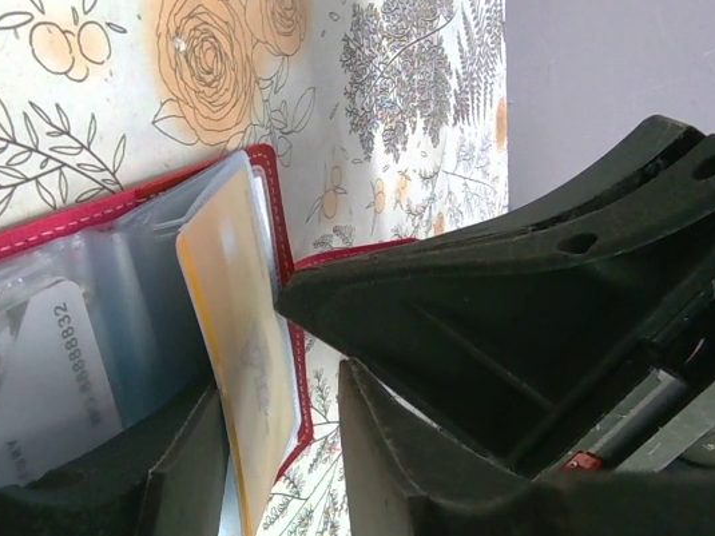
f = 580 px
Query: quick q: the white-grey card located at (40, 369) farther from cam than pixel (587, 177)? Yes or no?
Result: No
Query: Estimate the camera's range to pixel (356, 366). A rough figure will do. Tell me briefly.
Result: It's about 134 mm away.
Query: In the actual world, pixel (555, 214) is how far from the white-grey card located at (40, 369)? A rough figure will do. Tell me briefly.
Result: That's roughly 134 mm.
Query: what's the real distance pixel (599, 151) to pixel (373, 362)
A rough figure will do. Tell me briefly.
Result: That's roughly 454 mm.
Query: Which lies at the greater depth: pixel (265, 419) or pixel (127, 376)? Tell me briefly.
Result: It's pixel (265, 419).
